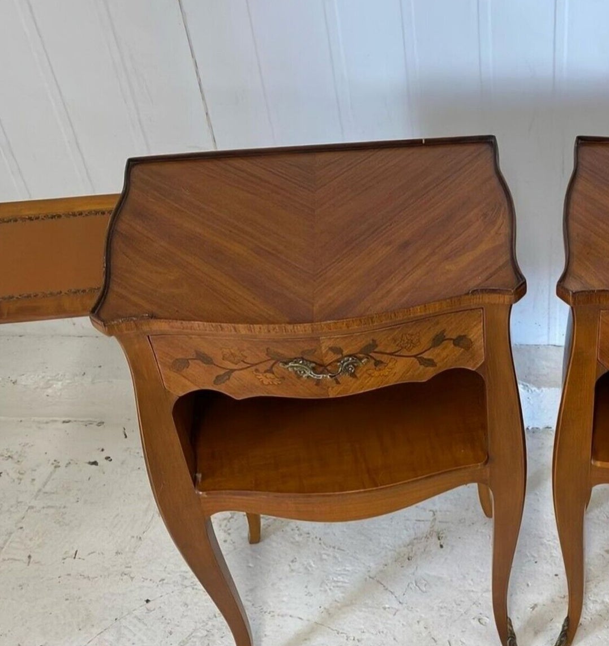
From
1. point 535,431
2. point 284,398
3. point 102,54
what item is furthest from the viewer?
point 535,431

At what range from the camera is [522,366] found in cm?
162

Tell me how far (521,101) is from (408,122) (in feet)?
0.60

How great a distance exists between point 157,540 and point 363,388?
76 centimetres

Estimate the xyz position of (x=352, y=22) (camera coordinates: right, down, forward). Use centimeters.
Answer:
(7, -46, 130)

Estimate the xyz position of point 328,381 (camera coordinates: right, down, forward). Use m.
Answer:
(0.03, 0.07, 0.93)

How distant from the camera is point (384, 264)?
954 millimetres

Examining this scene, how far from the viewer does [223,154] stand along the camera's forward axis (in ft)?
3.89

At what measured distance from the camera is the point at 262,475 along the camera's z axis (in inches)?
42.1

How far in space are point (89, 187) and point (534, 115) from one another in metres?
0.82

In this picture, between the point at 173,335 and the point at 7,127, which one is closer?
the point at 173,335

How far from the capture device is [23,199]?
1650mm

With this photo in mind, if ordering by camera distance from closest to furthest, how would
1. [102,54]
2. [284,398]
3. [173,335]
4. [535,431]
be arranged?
[173,335], [284,398], [102,54], [535,431]

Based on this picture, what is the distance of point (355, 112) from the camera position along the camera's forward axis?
1403 mm

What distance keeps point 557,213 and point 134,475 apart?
95cm

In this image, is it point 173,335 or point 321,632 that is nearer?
point 173,335

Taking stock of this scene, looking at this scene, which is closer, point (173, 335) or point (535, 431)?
point (173, 335)

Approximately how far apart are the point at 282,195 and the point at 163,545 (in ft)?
2.49

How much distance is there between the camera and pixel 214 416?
45.1 inches

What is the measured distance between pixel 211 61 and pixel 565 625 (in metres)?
1.05

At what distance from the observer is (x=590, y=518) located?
148 centimetres

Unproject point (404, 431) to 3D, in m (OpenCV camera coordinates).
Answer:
(0.13, 0.14, 1.10)

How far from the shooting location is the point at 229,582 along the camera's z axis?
119 centimetres
